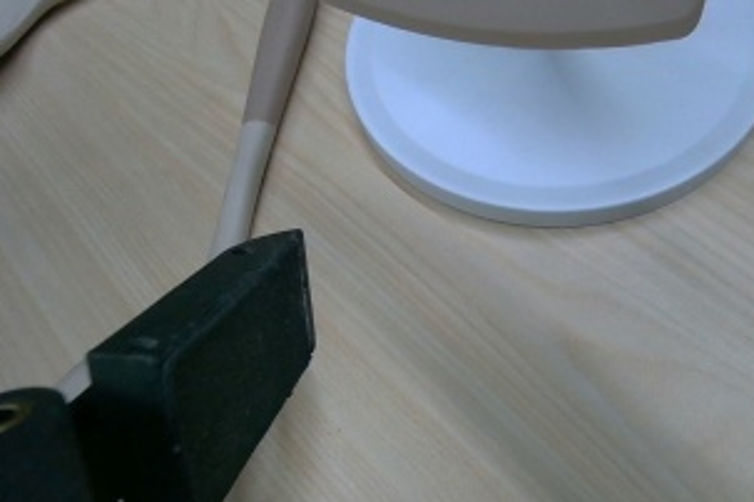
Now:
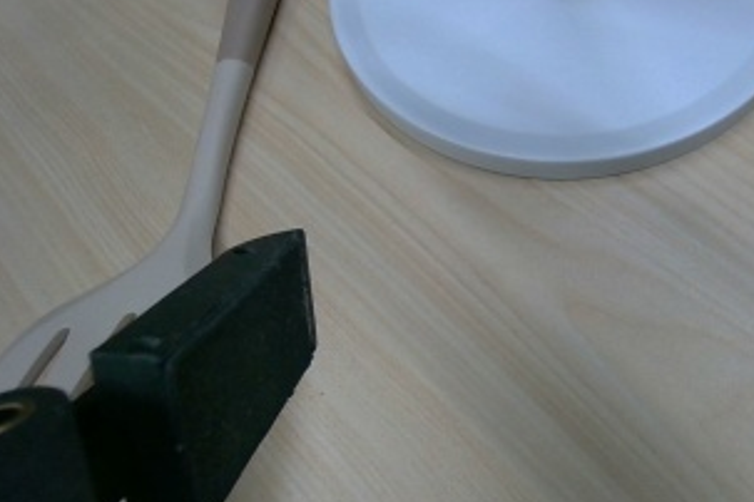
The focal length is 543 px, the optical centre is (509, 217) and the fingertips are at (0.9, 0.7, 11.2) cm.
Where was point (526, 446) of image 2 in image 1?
[529, 475]
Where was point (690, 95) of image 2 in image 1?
[673, 150]
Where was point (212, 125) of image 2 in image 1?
[238, 180]
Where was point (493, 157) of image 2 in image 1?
[495, 207]
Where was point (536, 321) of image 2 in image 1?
[537, 359]
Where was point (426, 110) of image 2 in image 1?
[433, 165]
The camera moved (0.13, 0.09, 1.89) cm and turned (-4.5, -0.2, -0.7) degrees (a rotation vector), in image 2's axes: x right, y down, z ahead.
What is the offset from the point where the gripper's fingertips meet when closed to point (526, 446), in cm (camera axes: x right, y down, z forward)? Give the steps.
Match in image 1: (529, 475)
Lens distortion: small
Without the rotation = (529, 475) rotated by (4.5, 0.2, 0.7) degrees = (527, 425)
Parallax in y = 425 - 446 = -21 px
Pixels from centre = 425 - 217 = 208 px
Depth = (focal length * move down - pixels from centre * move ahead) / parallax = (543 * 0.09 - 208 * 1.89) / (-21) = (48.87 - 393.12) / (-21) = -344.25 / (-21) = 16.4 cm
Right of the camera = (x - centre x) * depth / focal length = (526 - 509) * 16.4 / 543 = 0.5 cm
Down from the camera = (y - centre y) * depth / focal length = (446 - 217) * 16.4 / 543 = 6.9 cm
Offset = (right, down, depth) - fingertips = (0.5, 6.9, 16.4) - (0.9, 0.7, 11.2) = (-0.4, 6.2, 5.2) cm
Between the fingers? no
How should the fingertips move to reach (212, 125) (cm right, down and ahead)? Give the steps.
Match in image 1: (238, 180)
Lens distortion: small
Without the rotation = (238, 180) rotated by (4.5, 0.2, 0.7) degrees = (239, 134)
Parallax in x = 239 - 212 = 27 px
Pixels from centre = 239 - 509 = -270 px
Depth = (focal length * move right - pixels from centre * move ahead) / parallax = (543 * 0.13 - (-270) * 1.89) / 27 = (70.59 - (-510.3)) / 27 = 580.89 / 27 = 21.5 cm
Right of the camera = (x - centre x) * depth / focal length = (212 - 509) * 21.5 / 543 = -11.8 cm
Down from the camera = (y - centre y) * depth / focal length = (125 - 217) * 21.5 / 543 = -3.6 cm
Offset = (right, down, depth) - fingertips = (-11.8, -3.6, 21.5) - (0.9, 0.7, 11.2) = (-12.7, -4.3, 10.3) cm
Between the fingers? no
